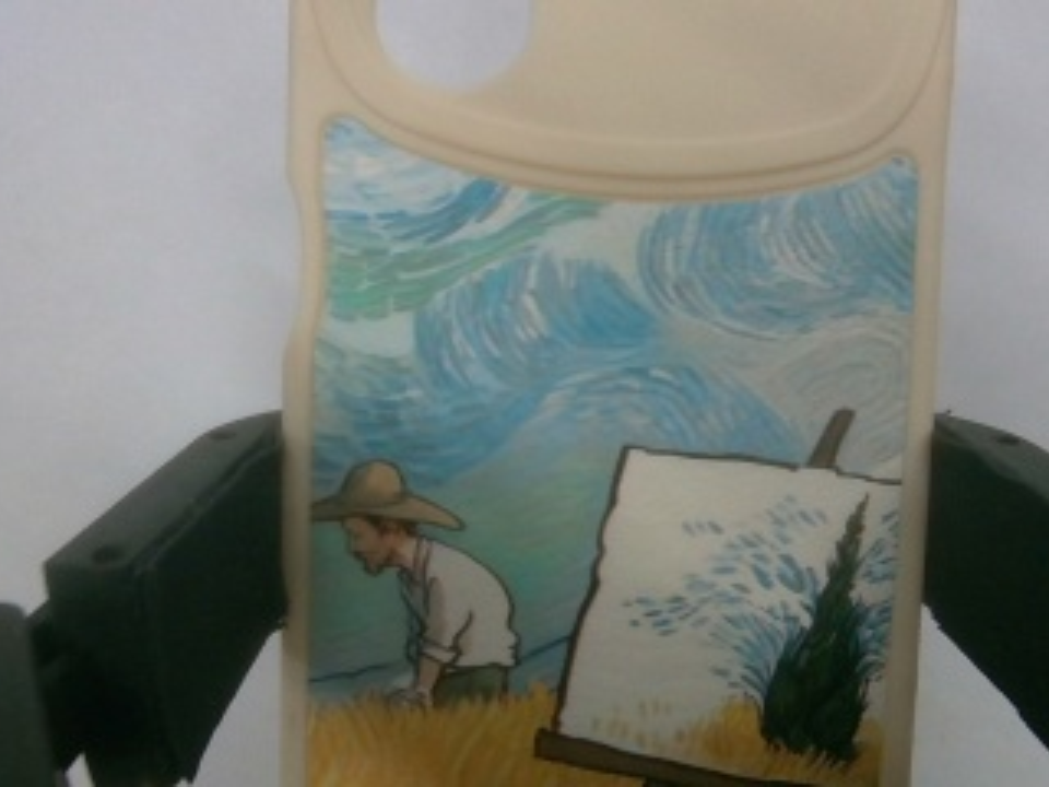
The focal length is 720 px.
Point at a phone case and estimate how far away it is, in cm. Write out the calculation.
Pixel: (608, 411)
Edge pixels: (286, 389), (929, 396)
Apparent size = √((929 − 286)² + (396 − 389)²) = 643 px
Actual size ≈ 7.1 cm
Distance = focal length × actual size / apparent size = 720 × 7.1 / 643 = 8.0 cm
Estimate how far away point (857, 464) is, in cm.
7.7
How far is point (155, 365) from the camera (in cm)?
15.4
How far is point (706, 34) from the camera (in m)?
0.07
